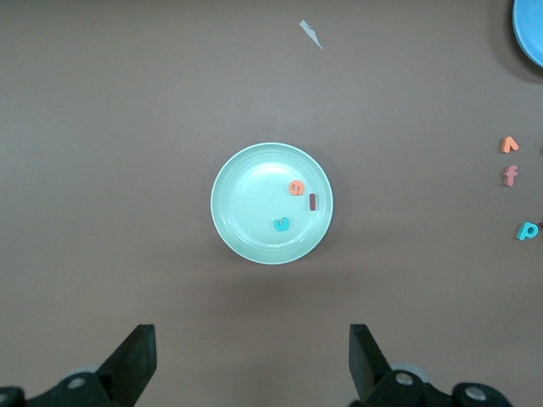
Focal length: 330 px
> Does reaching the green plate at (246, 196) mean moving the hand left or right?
left
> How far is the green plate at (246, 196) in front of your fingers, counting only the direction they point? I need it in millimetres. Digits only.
389
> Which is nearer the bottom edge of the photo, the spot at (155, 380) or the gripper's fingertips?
the spot at (155, 380)
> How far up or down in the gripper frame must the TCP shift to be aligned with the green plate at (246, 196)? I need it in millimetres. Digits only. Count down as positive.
-47
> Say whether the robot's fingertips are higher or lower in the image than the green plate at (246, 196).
lower
